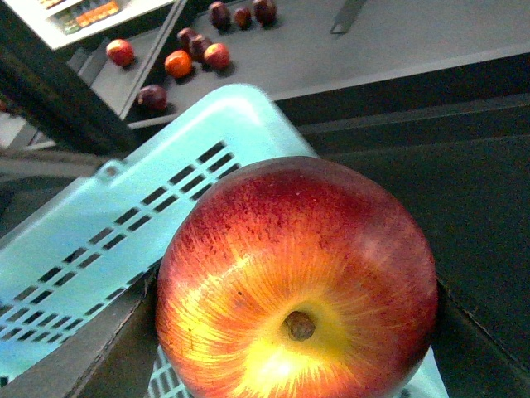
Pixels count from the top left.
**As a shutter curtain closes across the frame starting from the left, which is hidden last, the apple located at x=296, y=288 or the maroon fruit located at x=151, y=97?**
the apple

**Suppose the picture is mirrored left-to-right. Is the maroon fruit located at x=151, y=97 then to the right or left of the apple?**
right

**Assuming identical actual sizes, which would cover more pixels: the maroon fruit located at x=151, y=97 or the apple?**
the apple

